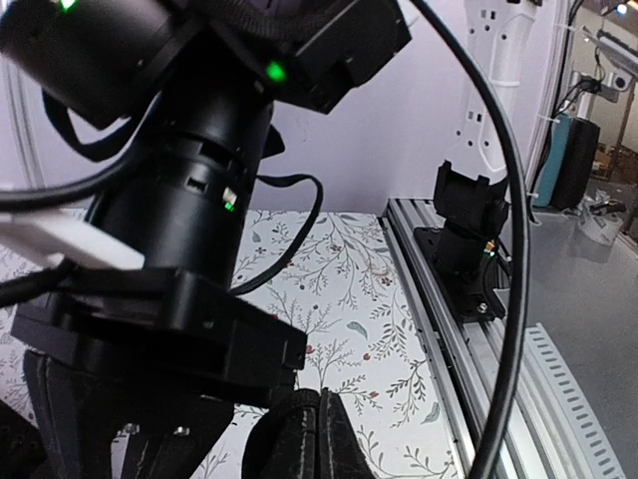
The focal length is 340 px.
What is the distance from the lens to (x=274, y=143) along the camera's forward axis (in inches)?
6.72

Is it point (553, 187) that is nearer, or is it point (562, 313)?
point (562, 313)

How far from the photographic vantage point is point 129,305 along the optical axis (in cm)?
7.2

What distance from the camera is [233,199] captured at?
0.387ft

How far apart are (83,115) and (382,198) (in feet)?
1.862

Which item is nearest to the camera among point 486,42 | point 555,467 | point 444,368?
point 555,467

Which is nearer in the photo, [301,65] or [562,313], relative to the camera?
[301,65]

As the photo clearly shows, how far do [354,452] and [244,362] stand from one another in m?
0.034

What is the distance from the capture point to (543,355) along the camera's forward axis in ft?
0.993

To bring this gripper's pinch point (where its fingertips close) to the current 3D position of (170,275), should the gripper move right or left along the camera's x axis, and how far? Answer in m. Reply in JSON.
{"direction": "left", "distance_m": 0.030}

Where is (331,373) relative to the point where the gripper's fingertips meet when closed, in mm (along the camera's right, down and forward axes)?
(14, 76, 201)

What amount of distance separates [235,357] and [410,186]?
59.0cm

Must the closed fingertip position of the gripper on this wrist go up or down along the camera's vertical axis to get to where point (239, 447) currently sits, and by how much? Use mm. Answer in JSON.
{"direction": "down", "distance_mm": 114}

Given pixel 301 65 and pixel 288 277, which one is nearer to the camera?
pixel 301 65

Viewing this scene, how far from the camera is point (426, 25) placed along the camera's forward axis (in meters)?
0.465

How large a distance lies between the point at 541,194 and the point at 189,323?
2.496 feet

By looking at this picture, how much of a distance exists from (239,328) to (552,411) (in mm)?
329

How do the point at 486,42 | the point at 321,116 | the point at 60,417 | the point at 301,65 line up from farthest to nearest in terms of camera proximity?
the point at 321,116 → the point at 486,42 → the point at 301,65 → the point at 60,417

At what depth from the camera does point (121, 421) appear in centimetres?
7.0

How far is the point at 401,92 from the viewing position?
525mm

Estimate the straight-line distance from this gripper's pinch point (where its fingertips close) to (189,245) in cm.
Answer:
6.2

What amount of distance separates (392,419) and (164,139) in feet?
0.869

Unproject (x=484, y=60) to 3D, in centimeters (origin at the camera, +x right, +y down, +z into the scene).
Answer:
(16.0, -16.6, 26.7)

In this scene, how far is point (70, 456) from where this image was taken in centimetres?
6.1

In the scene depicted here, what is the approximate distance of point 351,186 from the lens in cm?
60.4

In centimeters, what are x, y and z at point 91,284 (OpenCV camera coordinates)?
(-6.0, 1.3, 7.7)

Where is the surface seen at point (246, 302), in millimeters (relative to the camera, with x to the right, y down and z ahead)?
(-17, 17, 81)
